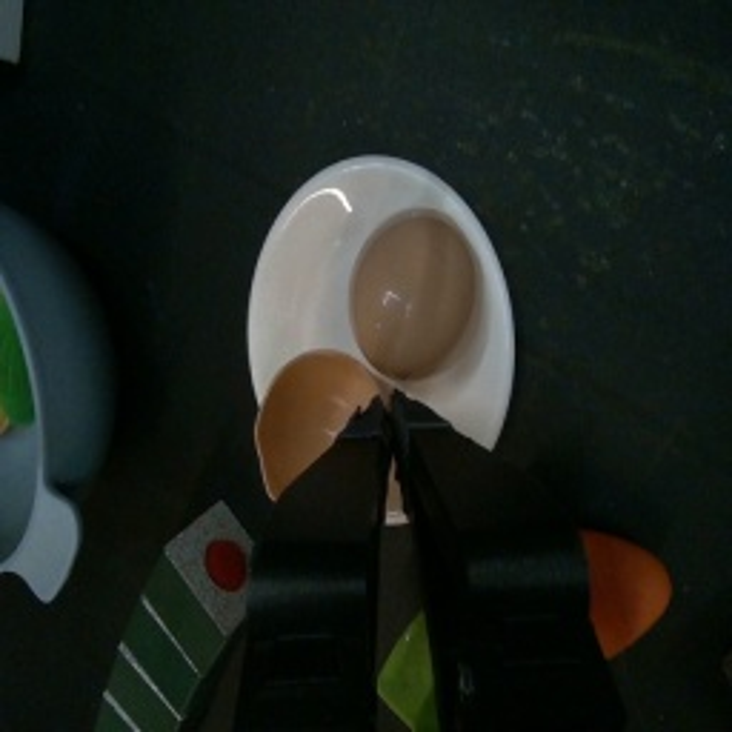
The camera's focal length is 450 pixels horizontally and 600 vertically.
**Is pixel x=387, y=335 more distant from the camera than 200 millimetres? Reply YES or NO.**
NO

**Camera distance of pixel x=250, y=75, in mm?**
Its depth is about 187 millimetres.

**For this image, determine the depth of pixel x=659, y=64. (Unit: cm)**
Roughly 13.3 centimetres from the viewpoint.

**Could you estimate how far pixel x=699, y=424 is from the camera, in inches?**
About 5.5 inches.

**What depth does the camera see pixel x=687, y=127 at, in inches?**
It's about 5.2 inches away.

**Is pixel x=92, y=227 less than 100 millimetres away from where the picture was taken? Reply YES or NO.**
NO

